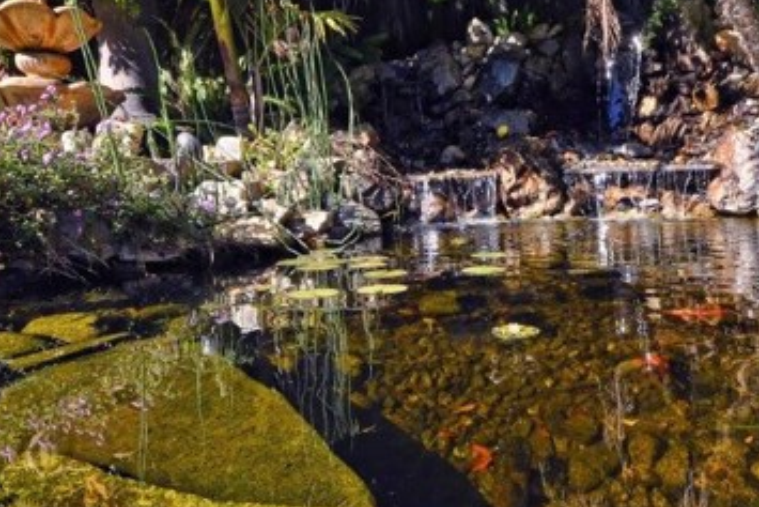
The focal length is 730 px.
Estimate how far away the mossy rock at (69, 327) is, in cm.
304.9
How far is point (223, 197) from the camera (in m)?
5.00
